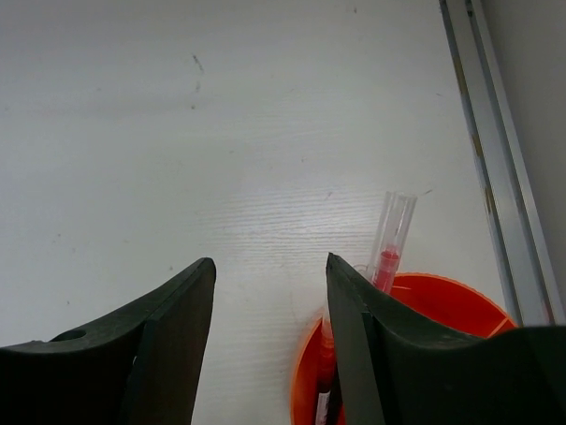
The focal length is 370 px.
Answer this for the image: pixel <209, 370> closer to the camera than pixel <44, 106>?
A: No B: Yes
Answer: B
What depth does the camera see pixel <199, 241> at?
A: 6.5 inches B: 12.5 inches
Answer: B
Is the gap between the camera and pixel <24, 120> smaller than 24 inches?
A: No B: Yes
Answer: B
